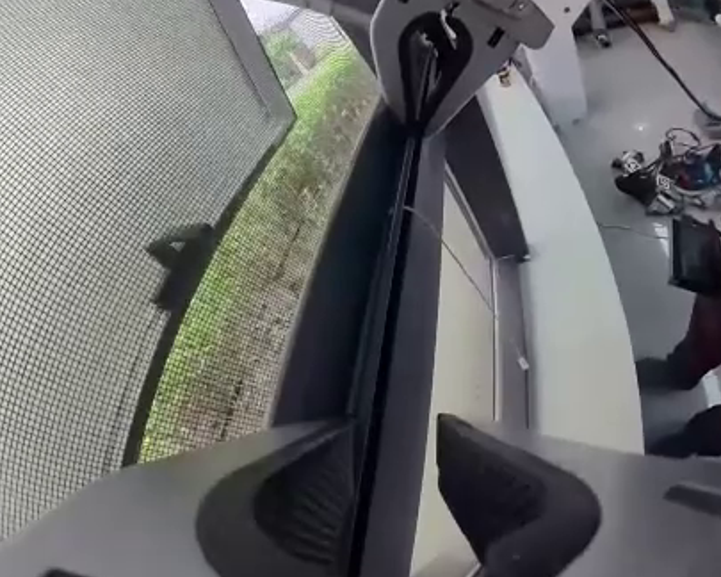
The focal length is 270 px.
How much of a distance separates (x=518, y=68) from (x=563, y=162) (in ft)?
4.300

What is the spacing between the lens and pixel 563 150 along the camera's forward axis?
91.4 cm

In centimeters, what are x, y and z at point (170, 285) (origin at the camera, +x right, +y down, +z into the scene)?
(-25.1, -0.4, 32.3)

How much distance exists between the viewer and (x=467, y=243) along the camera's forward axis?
78.0cm

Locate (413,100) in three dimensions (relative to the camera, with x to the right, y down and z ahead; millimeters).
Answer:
(37, -141, 174)

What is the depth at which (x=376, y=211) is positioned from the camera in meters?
0.141

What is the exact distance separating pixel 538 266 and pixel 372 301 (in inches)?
34.28

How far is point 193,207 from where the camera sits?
14.63 inches

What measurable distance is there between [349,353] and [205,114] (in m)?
0.476

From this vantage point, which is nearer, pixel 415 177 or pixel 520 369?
pixel 415 177

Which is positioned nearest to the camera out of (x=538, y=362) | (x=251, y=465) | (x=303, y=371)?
(x=251, y=465)

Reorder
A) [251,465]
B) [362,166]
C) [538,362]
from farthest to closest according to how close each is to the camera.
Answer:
[538,362]
[362,166]
[251,465]

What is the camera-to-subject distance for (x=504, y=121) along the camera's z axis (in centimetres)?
122.6

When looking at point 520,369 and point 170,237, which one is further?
point 520,369

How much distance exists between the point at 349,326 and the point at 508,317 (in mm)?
754

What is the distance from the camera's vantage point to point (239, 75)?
1.365 ft

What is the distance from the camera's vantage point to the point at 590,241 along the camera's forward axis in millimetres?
685

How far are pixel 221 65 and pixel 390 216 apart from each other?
0.505 meters

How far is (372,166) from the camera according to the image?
14.9 cm

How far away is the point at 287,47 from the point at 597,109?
88.79 inches

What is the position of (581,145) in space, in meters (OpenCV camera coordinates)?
(1.437, -0.972, 1.305)

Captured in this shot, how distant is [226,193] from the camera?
15.99 inches

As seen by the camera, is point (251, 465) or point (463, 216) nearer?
point (251, 465)
